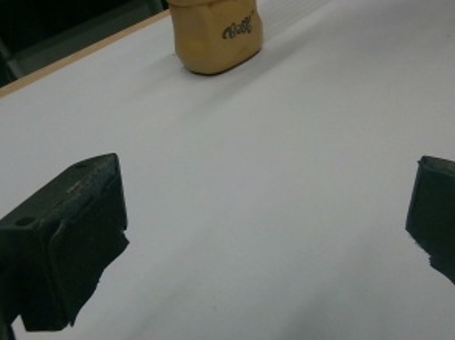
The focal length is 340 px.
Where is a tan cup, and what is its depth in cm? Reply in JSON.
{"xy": [218, 30], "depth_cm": 28.0}
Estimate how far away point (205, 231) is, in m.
0.179
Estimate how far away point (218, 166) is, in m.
0.215
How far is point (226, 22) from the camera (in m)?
0.279
